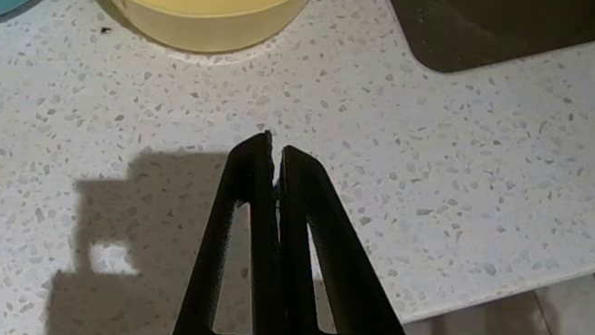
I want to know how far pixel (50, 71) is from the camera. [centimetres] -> approximately 27.1 centimetres
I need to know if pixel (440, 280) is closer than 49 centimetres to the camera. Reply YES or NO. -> YES
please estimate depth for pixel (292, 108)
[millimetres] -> approximately 280 millimetres
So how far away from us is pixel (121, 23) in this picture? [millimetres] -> approximately 286 millimetres
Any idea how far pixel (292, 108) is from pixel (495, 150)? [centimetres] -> approximately 9.3 centimetres
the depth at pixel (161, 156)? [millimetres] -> approximately 263 millimetres
